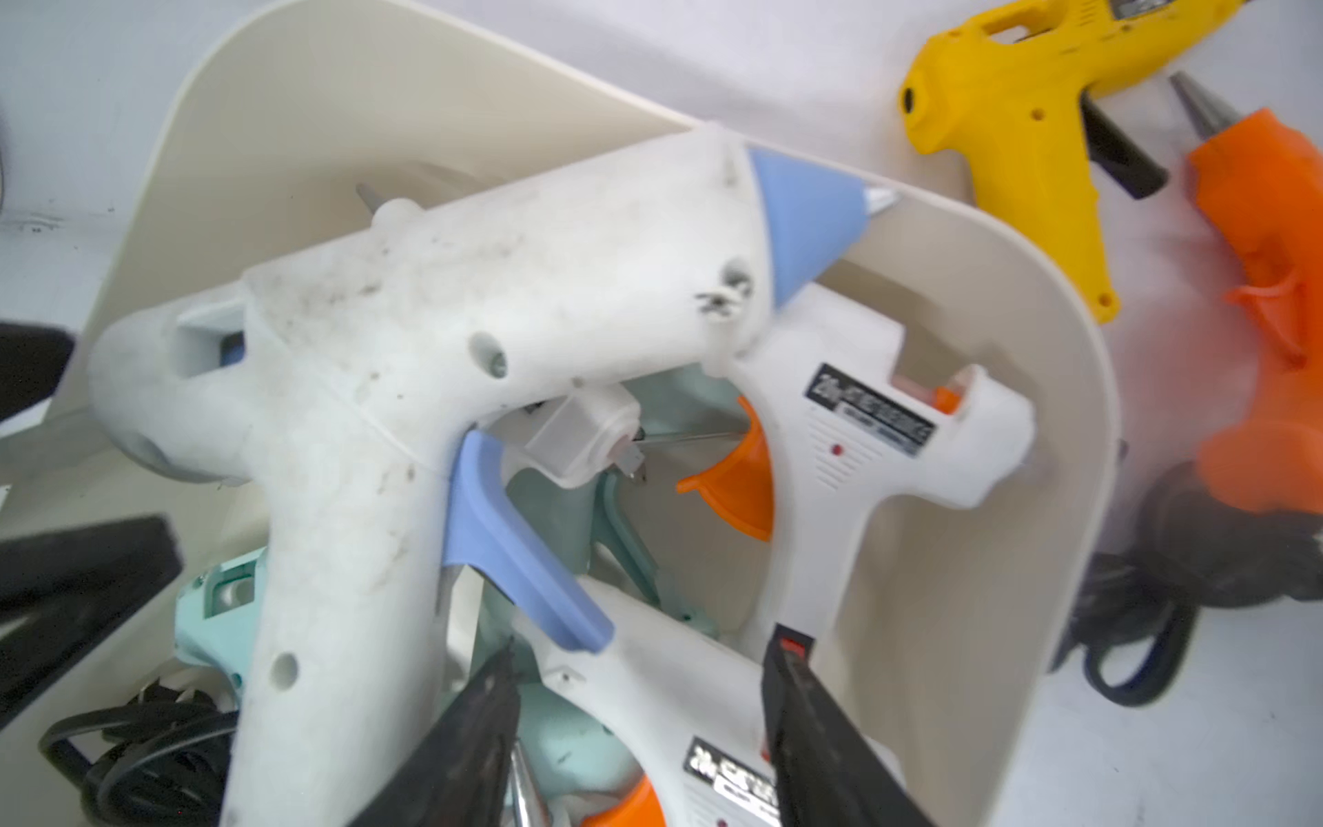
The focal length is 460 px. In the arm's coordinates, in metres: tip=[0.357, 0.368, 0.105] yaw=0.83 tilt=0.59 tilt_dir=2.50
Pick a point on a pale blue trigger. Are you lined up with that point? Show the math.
Pale blue trigger: at (493, 541)
Going straight down, the gripper lands at: (651, 647)
Gap right in the image ≈ -0.032 m
Gap up in the image ≈ 0.025 m
Image right, in the arm's axes = (cos(yaw), sin(yaw)) = (cos(0.83), sin(0.83)) = (0.675, 0.738)
Image up, in the arm's axes = (-sin(yaw), cos(yaw)) = (-0.738, 0.675)
Move = gap right × image right + gap up × image up = -0.032 × (0.675, 0.738) + 0.025 × (-0.738, 0.675) = (-0.040, -0.007) m
New position = tip + move = (0.357, 0.368) + (-0.040, -0.007) = (0.317, 0.361) m
Length of the move = √((-0.040)² + (-0.007)²) = 0.041 m
Lined up (within 0.02 m)? 0.041 ≥ 0.02, so no
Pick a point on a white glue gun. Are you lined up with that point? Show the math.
White glue gun: at (314, 380)
Going straight down, the gripper lands at: (651, 647)
Gap right in the image ≈ -0.065 m
Gap up in the image ≈ 0.055 m
Image right, in the arm's axes = (cos(yaw), sin(yaw)) = (cos(0.83), sin(0.83)) = (0.675, 0.738)
Image up, in the arm's axes = (-sin(yaw), cos(yaw)) = (-0.738, 0.675)
Move = gap right × image right + gap up × image up = -0.065 × (0.675, 0.738) + 0.055 × (-0.738, 0.675) = (-0.084, -0.011) m
New position = tip + move = (0.357, 0.368) + (-0.084, -0.011) = (0.273, 0.357) m
Length of the move = √((-0.084)² + (-0.011)²) = 0.085 m
Lined up (within 0.02 m)? 0.085 ≥ 0.02, so no
